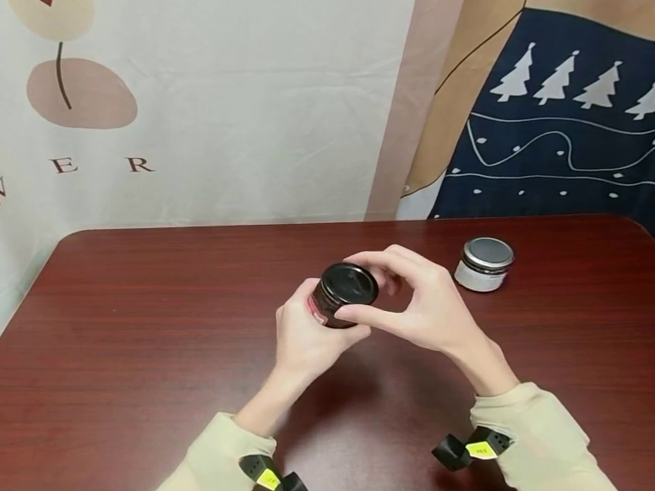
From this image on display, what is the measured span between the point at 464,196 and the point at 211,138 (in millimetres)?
422

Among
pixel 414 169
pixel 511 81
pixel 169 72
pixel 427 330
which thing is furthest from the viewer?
pixel 414 169

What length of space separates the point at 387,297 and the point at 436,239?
0.335m

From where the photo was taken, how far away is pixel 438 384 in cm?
49.3

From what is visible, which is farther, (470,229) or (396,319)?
(470,229)

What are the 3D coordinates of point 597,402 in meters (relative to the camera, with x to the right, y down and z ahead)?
(0.312, 0.204, 0.499)

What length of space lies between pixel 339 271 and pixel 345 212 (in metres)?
0.338

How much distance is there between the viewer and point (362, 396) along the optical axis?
0.480 meters

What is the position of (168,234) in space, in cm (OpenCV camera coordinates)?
(-29.3, -2.4, 70.8)

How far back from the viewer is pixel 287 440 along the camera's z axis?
17.39 inches

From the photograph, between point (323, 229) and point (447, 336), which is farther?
point (323, 229)

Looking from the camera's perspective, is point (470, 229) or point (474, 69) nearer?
point (474, 69)

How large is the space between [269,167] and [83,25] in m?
0.303

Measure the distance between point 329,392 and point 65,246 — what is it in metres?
0.547

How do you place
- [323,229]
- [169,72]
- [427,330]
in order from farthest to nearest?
[323,229], [169,72], [427,330]

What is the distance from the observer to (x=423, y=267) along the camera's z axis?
37.4cm

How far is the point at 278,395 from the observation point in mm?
354

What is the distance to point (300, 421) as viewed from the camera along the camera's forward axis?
1.501 feet

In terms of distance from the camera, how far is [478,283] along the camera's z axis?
1.952 feet

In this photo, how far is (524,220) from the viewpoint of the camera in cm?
71.9

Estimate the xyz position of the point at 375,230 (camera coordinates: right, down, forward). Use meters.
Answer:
(0.086, -0.030, 0.745)

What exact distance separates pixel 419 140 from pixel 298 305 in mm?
356

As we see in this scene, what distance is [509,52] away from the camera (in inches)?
20.86
